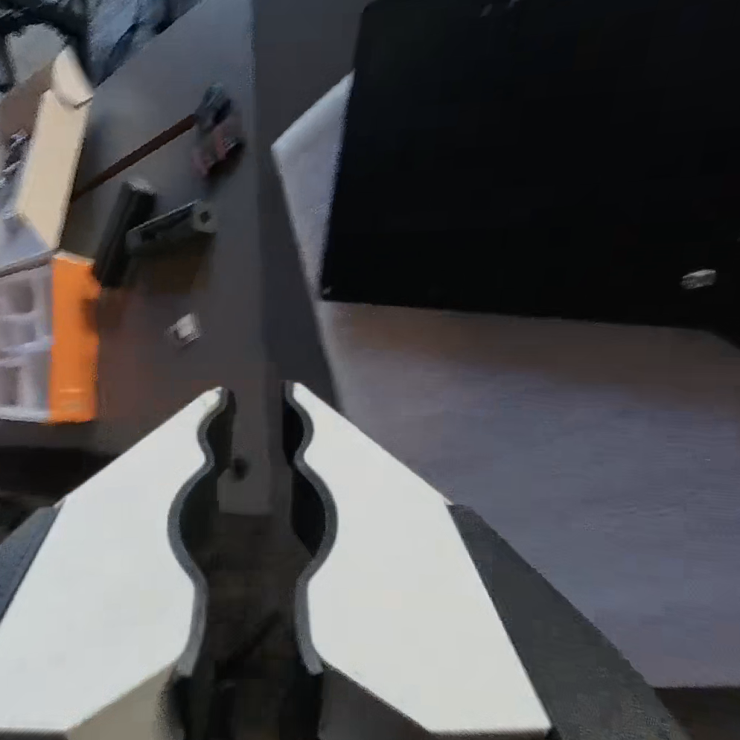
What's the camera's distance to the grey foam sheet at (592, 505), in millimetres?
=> 228 mm.
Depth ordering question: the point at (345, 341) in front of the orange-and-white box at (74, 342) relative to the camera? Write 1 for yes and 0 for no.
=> 1
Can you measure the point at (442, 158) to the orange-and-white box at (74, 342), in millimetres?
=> 930 mm.
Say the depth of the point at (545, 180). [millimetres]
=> 241 mm.
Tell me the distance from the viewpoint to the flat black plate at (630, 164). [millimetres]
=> 225 mm.
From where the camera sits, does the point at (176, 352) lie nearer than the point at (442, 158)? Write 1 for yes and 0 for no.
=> 0
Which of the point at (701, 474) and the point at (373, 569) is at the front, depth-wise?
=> The point at (373, 569).
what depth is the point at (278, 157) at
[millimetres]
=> 326 mm.
